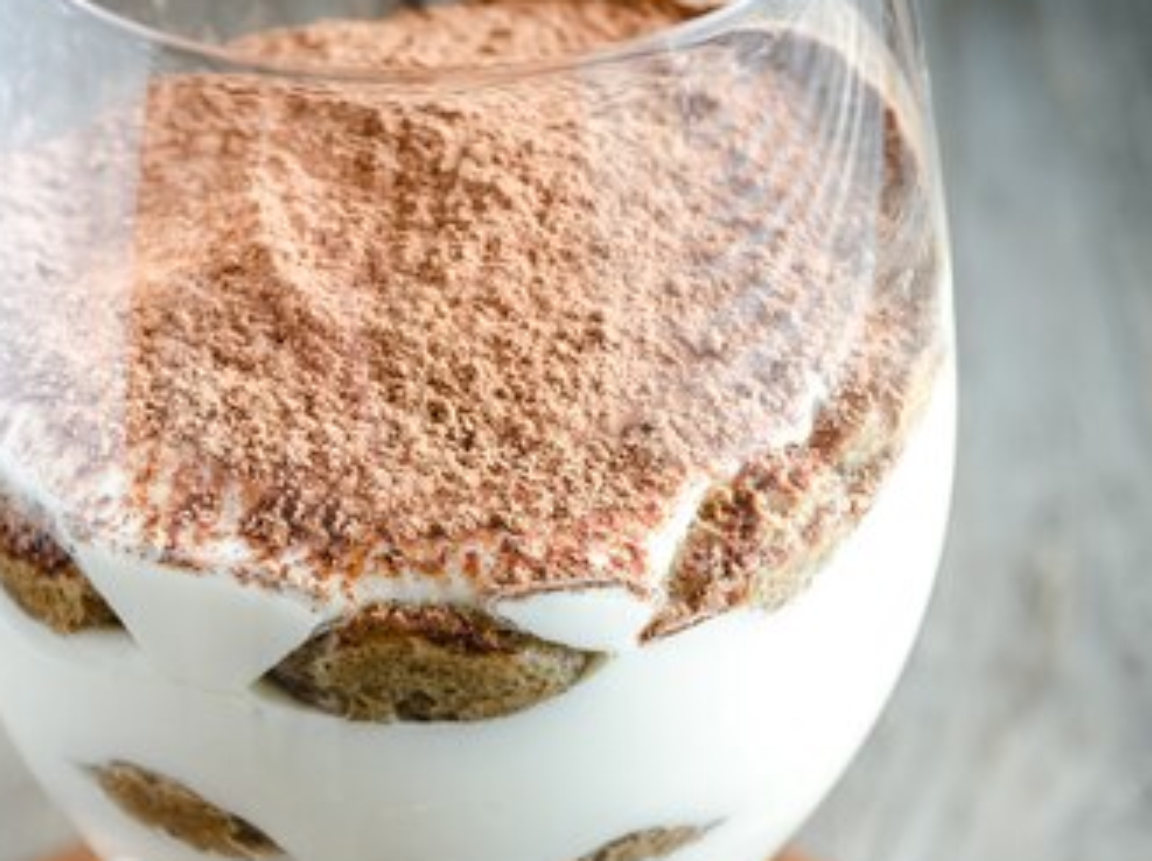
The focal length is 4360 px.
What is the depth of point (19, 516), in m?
0.370
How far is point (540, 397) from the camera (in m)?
0.354
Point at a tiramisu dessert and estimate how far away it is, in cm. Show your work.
Position in the image: (449, 470)
Edges: (29, 757), (919, 155)
Size in pixels = √((919 − 29)² + (757 − 155)²) = 1074 px
Actual size ≈ 8.9 cm
Depth = focal length × actual size ÷ size in pixels = 4360 × 8.9 ÷ 1074 = 36.1 cm
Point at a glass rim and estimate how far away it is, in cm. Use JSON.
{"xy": [432, 75], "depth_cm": 34.4}
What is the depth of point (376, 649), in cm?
35.4
